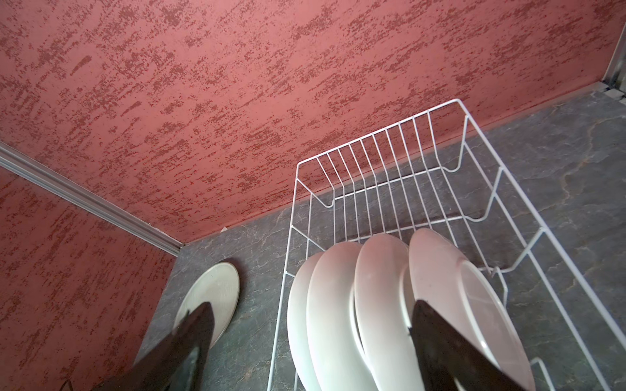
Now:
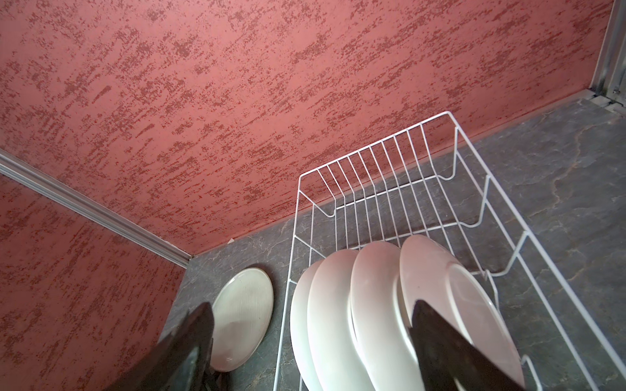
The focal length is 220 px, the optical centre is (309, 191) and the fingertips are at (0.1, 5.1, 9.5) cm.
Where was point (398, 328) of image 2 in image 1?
[404, 326]
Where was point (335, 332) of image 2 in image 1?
[335, 328]
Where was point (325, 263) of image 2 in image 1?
[325, 256]
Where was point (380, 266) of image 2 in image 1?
[385, 260]
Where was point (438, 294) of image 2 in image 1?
[450, 292]
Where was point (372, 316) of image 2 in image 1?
[377, 313]
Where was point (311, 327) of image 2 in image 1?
[309, 322]
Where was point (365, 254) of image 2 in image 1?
[369, 247]
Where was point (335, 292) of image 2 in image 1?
[335, 286]
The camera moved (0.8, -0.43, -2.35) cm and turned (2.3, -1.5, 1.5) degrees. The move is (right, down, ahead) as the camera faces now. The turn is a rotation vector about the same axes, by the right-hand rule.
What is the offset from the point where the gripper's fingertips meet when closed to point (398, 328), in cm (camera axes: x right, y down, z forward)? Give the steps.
Same point in image 1: (404, 326)
Lens distortion: small
With the camera's turn undone = (404, 326) rotated by (-2.3, 1.5, -1.5) degrees = (417, 337)
Disparity in x = 417 - 398 = 19 px
Pixels from centre = 417 - 309 = 108 px
Depth = (focal length * move right - pixels from centre * move ahead) / disparity = (220 * 0.8 - 108 * (-2.35)) / 19 = (176 - (-253.8)) / 19 = 429.8 / 19 = 22.6 cm
Right of the camera: about 9.2 cm
Down from the camera: about 13.1 cm
Offset = (right, down, depth) - fingertips = (9.2, 13.1, 22.6) - (0.1, 5.1, 9.5) = (9.1, 8.0, 13.1) cm
Between the fingers? no
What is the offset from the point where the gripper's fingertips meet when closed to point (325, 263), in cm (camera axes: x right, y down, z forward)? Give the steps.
Same point in image 1: (325, 256)
Lens distortion: small
With the camera's turn undone = (325, 256) rotated by (-2.3, 1.5, -1.5) degrees = (333, 265)
Disparity in x = 333 - 325 = 8 px, too small to triangulate
Depth by eye: about 29.7 cm
Right of the camera: about 2.1 cm
Down from the camera: about 9.1 cm
Offset = (right, down, depth) - fingertips = (2.1, 9.1, 29.7) - (0.1, 5.1, 9.5) = (2.0, 4.0, 20.2) cm
Between the fingers? no
